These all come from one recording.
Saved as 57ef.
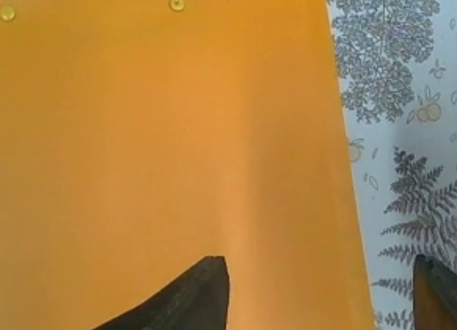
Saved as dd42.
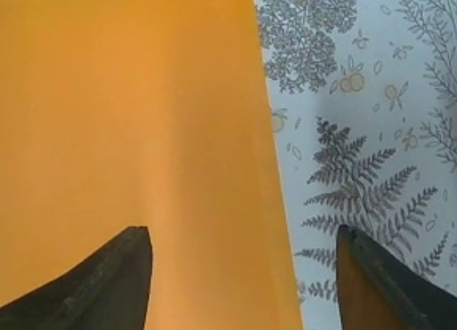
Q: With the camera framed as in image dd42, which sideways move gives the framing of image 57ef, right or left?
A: Left.
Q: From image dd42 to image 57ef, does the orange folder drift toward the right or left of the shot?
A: Right.
